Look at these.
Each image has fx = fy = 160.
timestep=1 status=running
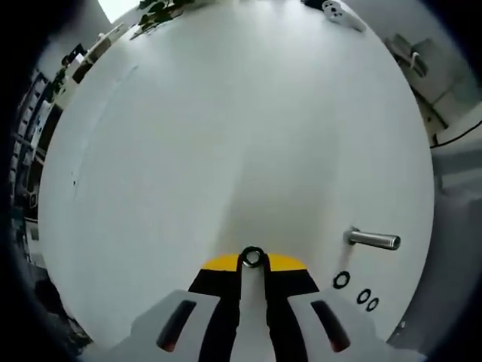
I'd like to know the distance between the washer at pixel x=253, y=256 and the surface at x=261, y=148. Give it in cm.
9.7

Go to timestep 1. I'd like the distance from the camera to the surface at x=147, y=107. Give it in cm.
16.6

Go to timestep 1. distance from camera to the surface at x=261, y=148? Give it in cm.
14.5

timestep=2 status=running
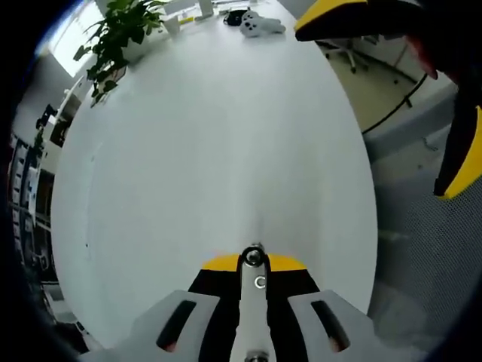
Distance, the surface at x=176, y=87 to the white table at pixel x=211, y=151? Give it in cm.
19.7

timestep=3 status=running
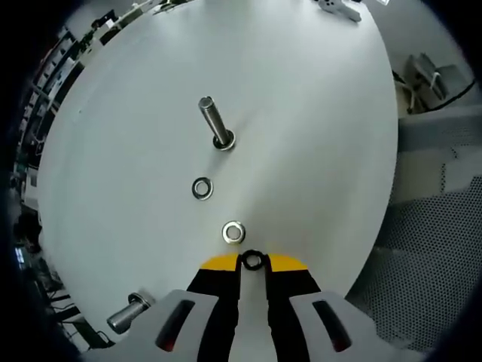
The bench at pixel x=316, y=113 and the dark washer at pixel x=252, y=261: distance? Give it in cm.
15.2

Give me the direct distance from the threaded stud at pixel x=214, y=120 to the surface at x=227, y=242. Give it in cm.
9.3

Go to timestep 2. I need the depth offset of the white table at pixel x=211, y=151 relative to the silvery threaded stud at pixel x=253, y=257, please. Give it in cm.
10.3

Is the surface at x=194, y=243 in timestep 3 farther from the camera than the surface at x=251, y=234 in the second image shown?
No.

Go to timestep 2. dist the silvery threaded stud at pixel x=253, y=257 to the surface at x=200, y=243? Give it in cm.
10.2

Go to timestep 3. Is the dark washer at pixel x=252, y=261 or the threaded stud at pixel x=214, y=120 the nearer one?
threaded stud

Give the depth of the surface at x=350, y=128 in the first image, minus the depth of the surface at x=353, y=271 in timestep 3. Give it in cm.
2.9

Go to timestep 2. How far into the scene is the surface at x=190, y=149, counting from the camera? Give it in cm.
23.0

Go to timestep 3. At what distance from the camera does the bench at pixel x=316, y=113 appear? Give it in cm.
14.1

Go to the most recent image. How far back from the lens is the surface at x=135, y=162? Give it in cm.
14.4

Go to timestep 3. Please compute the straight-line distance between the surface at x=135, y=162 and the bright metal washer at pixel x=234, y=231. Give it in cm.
13.4

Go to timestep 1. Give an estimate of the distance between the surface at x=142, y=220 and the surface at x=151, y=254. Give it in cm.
3.8

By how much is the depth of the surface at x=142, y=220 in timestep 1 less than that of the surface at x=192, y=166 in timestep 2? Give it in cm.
8.5

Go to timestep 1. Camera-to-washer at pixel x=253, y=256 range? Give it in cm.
12.7

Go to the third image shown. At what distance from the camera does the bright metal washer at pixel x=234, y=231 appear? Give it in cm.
12.9

